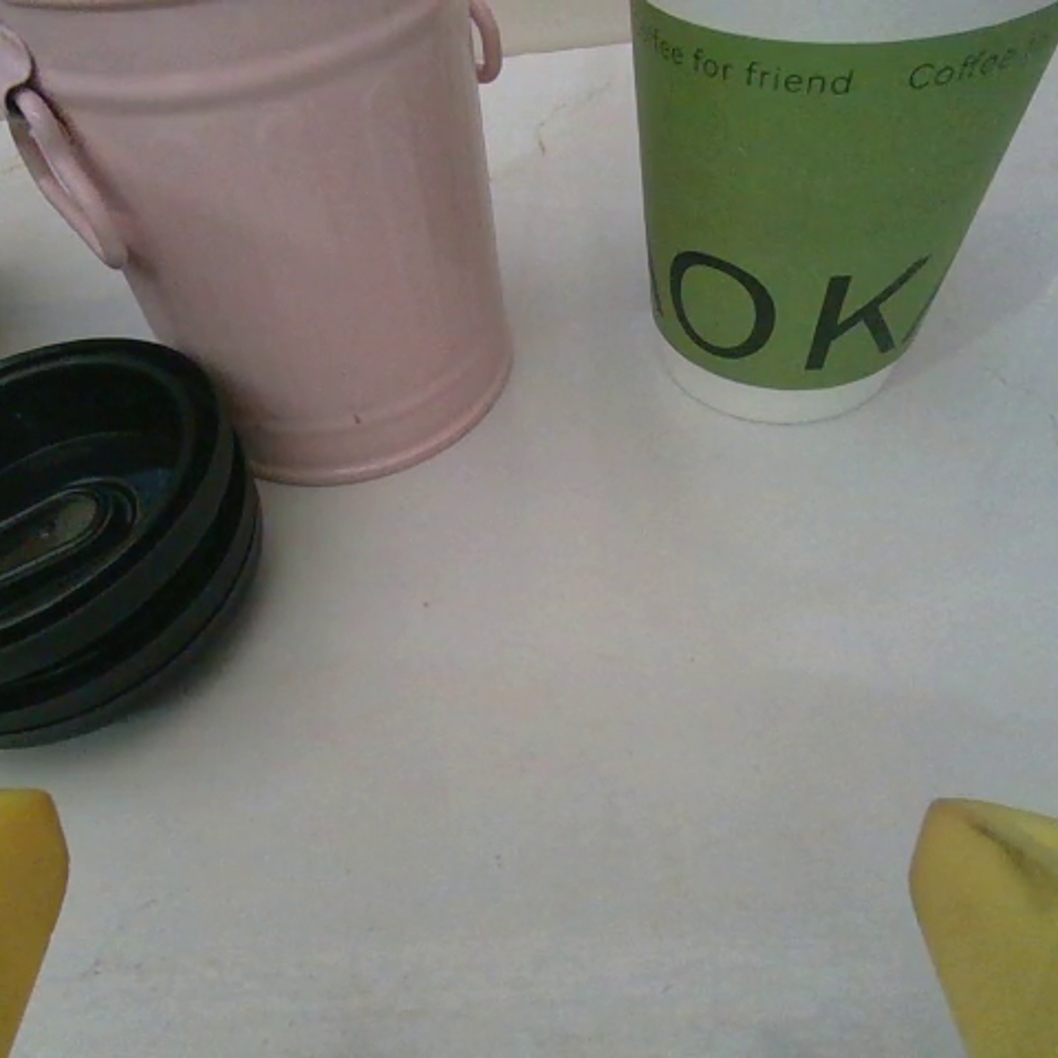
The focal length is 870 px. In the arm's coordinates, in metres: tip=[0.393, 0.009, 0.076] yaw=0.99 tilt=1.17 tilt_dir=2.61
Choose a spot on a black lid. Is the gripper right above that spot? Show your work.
Black lid: at (20, 552)
Where the gripper would land: (529, 979)
Gap right in the picture ≈ -0.105 m
Gap up in the picture ≈ 0.080 m
Picture right, in the arm's axes = (cos(yaw), sin(yaw)) = (cos(0.99), sin(0.99)) = (0.549, 0.836)
Picture up, in the arm's axes = (-sin(yaw), cos(yaw)) = (-0.836, 0.549)
Move = gap right × picture right + gap up × picture up = -0.105 × (0.549, 0.836) + 0.080 × (-0.836, 0.549) = (-0.125, -0.044) m
Target = tip + move = (0.393, 0.009) + (-0.125, -0.044) = (0.268, -0.035) m
Distance to move = √((-0.125)² + (-0.044)²) = 0.133 m
Lined up (within 0.02 m)? 0.133 ≥ 0.02, so no
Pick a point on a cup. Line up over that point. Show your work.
Cup: at (823, 137)
Where the gripper would land: (529, 979)
Gap right in the picture ≈ 0.061 m
Gap up in the picture ≈ 0.117 m
Picture right, in the arm's axes = (cos(yaw), sin(yaw)) = (cos(0.99), sin(0.99)) = (0.549, 0.836)
Picture up, in the arm's axes = (-sin(yaw), cos(yaw)) = (-0.836, 0.549)
Move = gap right × picture right + gap up × picture up = 0.061 × (0.549, 0.836) + 0.117 × (-0.836, 0.549) = (-0.064, 0.115) m
Target = tip + move = (0.393, 0.009) + (-0.064, 0.115) = (0.329, 0.124) m
Distance to move = √((-0.064)² + 0.115²) = 0.132 m
Lined up to begin with (within 0.02 m)? 0.132 ≥ 0.02, so no
